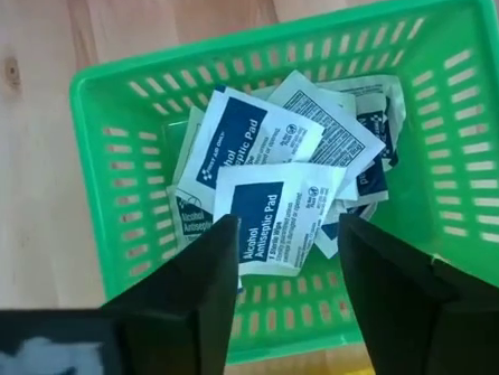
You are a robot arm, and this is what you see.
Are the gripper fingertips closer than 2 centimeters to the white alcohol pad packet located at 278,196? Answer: no
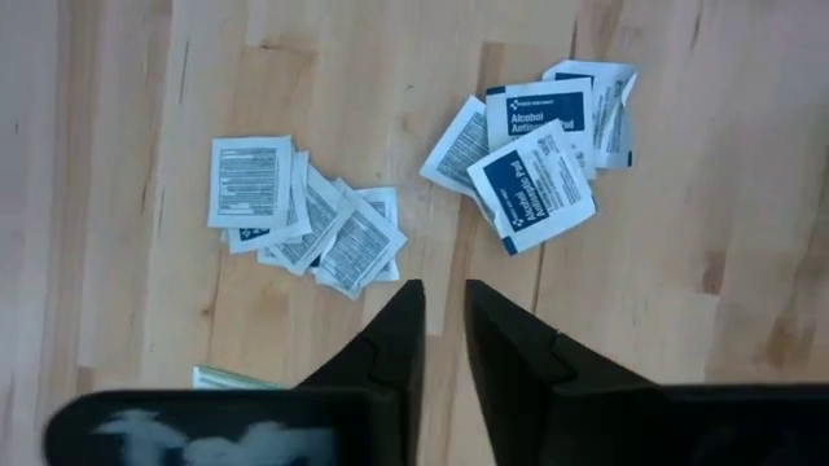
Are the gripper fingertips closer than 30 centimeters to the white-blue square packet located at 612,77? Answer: yes
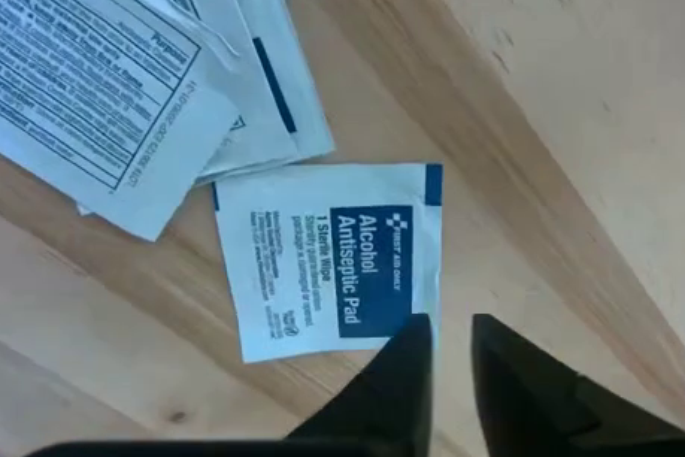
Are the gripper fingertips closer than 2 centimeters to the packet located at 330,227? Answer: no
